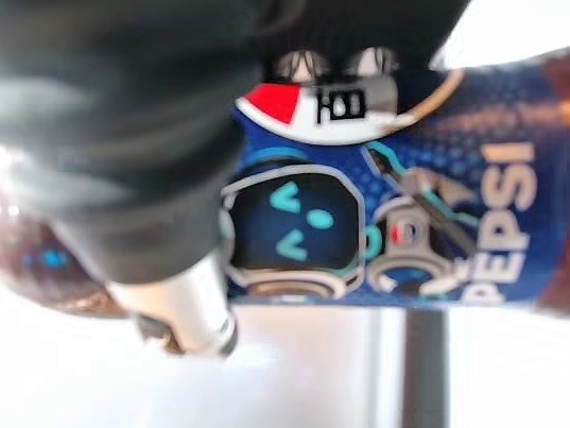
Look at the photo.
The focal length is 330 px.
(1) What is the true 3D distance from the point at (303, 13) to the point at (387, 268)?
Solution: 5.4 centimetres
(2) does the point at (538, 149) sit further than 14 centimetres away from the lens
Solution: no
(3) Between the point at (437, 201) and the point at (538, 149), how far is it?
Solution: 2.2 centimetres
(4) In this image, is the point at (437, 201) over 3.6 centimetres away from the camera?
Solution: yes
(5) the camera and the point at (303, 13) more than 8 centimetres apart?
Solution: no
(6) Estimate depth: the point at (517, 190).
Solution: 7.3 centimetres
